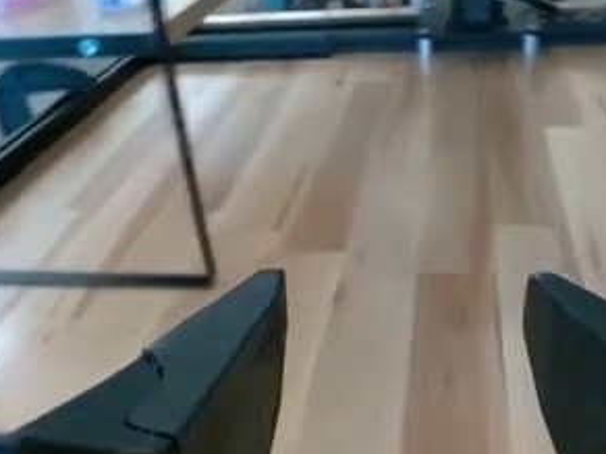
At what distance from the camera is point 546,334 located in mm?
94

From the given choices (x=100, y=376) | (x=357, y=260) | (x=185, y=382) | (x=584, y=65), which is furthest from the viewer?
(x=584, y=65)

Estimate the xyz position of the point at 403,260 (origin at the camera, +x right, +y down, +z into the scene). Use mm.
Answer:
(58, 19, 384)

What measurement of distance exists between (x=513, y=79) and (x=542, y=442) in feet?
1.350

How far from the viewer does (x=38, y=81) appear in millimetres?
643

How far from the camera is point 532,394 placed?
0.288 meters

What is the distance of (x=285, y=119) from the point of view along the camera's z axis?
1.901 ft

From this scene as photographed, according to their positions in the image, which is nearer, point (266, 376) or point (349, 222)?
point (266, 376)

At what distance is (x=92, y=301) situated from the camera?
0.385m

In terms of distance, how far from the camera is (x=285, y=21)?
777 mm

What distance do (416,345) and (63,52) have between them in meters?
0.217

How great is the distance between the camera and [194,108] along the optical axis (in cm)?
62.2

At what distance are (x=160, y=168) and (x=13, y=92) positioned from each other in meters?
0.226

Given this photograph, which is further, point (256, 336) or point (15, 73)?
point (15, 73)

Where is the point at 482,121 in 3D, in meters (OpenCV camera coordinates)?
(0.145, -0.086, 0.530)

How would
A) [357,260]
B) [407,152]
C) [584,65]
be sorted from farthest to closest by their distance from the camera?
[584,65] → [407,152] → [357,260]

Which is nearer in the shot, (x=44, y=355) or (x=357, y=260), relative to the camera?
(x=44, y=355)

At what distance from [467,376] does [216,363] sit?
0.247m

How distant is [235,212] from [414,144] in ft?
0.501

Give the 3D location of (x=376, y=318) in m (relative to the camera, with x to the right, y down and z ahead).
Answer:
(0.038, 0.046, 0.344)

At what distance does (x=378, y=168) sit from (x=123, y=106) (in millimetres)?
289

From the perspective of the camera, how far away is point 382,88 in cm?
61.9

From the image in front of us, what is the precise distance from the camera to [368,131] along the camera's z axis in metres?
0.539
